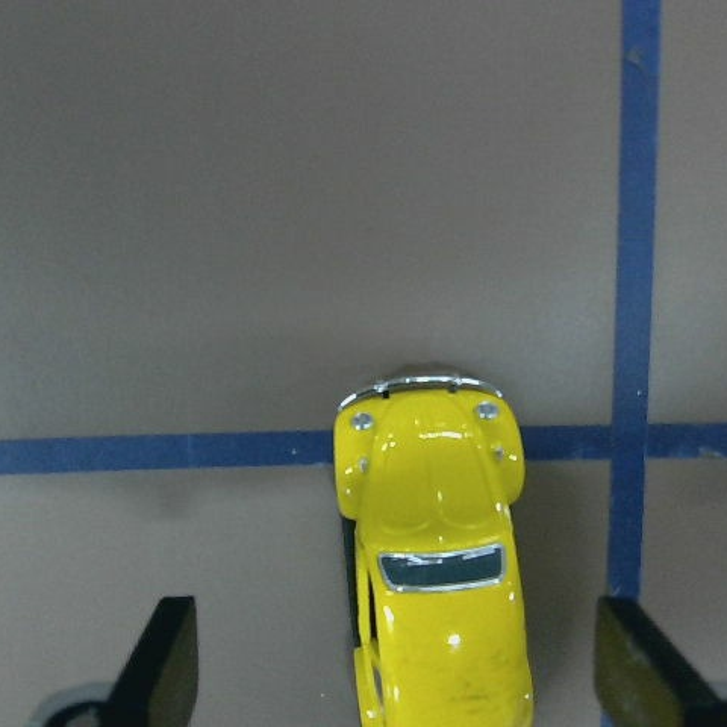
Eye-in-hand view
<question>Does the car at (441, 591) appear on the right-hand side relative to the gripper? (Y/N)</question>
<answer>Y.</answer>
